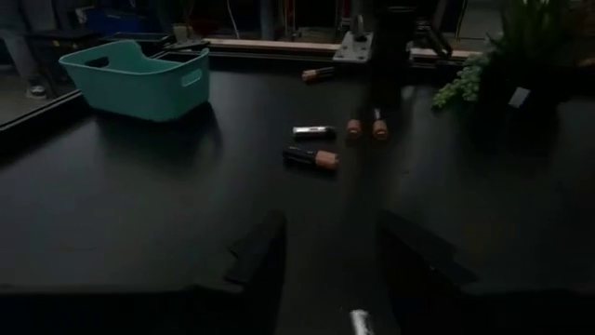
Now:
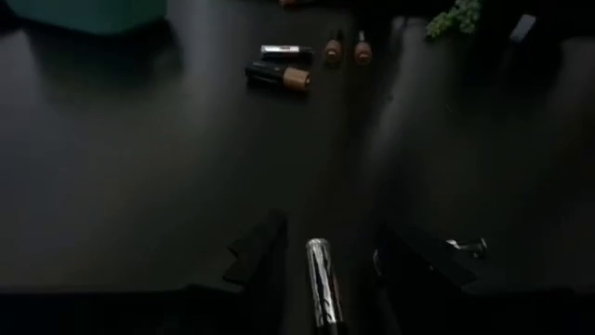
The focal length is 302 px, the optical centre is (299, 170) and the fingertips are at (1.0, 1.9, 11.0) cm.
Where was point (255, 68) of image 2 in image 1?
[291, 151]
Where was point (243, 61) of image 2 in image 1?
[278, 141]
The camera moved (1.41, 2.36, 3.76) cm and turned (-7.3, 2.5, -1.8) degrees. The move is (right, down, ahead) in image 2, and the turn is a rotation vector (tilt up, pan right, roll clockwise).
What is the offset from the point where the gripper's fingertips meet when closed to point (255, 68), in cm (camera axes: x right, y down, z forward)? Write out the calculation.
Match in image 1: (291, 151)
Lens distortion: small
With the camera's turn undone = (291, 151) rotated by (7.3, -2.5, 1.8) degrees = (279, 111)
Shift in y = 111 - 68 = 43 px
Pixels from centre = 111 - 170 = -59 px
Depth = (focal length × move down - pixels from centre × move ahead) / shift = (302 × 2.36 - (-59) × 3.76) / 43 = (712.72 - (-221.84)) / 43 = 934.56 / 43 = 21.7 cm
Right of the camera = (x - centre x) × depth / focal length = (255 - 299) × 21.7 / 302 = -3.2 cm
Down from the camera = (y - centre y) × depth / focal length = (68 - 170) × 21.7 / 302 = -7.3 cm
Offset = (right, down, depth) - fingertips = (-3.2, -7.3, 21.7) - (1.0, 1.9, 11.0) = (-4.2, -9.2, 10.7) cm
Would closing now pinch that exact spot? no
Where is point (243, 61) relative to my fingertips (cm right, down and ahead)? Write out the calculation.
Match in image 1: (278, 141)
Lens distortion: small
With the camera's turn undone = (278, 141) rotated by (7.3, -2.5, 1.8) degrees = (266, 100)
Shift in y = 100 - 61 = 39 px
Pixels from centre = 100 - 170 = -70 px
Depth = (focal length × move down - pixels from centre × move ahead) / shift = (302 × 2.36 - (-70) × 3.76) / 39 = (712.72 - (-263.2)) / 39 = 975.92 / 39 = 25.0 cm
Right of the camera = (x - centre x) × depth / focal length = (243 - 299) × 25.0 / 302 = -4.6 cm
Down from the camera = (y - centre y) × depth / focal length = (61 - 170) × 25.0 / 302 = -9.0 cm
Offset = (right, down, depth) - fingertips = (-4.6, -9.0, 25.0) - (1.0, 1.9, 11.0) = (-5.6, -10.9, 14.0) cm
Would closing now pinch that exact spot? no
